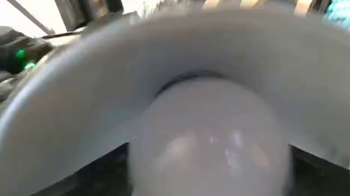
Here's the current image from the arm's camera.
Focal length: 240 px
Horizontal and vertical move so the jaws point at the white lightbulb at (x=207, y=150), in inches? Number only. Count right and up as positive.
-0.1, +0.5
